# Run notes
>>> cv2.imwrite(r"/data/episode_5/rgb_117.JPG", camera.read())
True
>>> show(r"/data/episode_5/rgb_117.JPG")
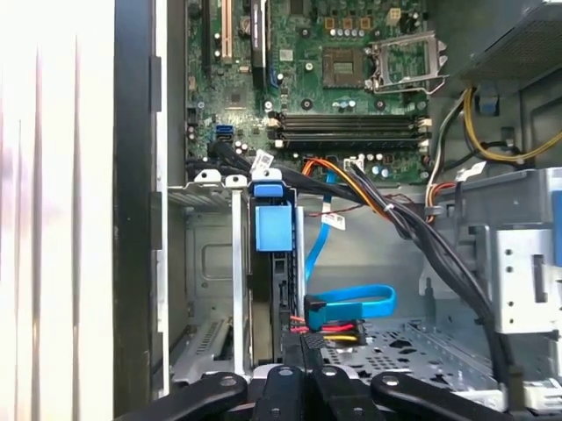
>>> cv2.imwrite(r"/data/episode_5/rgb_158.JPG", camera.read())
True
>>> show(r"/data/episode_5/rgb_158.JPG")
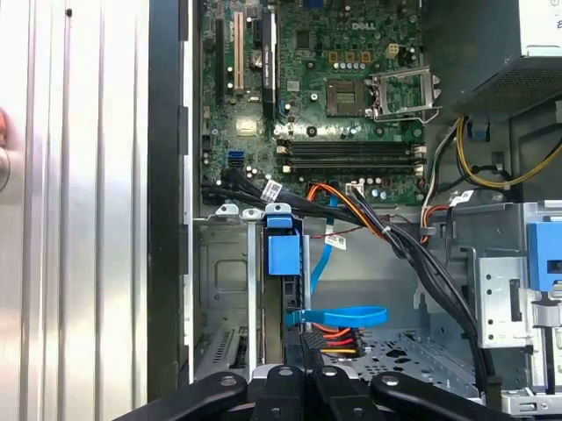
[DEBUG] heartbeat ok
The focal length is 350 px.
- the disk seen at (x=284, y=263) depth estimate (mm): 235
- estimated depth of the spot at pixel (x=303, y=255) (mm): 244
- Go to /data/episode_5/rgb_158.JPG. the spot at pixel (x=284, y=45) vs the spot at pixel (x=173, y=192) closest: spot at pixel (x=173, y=192)
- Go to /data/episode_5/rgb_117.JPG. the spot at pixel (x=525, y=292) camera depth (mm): 203
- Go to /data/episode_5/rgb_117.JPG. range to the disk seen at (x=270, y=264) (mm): 206
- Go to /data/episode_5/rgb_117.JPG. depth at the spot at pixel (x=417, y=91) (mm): 352
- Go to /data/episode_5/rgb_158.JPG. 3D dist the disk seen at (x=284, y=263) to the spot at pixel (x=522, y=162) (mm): 317
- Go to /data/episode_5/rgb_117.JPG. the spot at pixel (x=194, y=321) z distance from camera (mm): 347
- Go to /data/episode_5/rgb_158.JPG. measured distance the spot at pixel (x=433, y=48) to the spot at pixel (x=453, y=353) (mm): 318
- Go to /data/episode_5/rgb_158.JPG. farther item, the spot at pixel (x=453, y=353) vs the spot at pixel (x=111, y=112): spot at pixel (x=111, y=112)
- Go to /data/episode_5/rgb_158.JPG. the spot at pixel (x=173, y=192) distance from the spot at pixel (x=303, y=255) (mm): 97
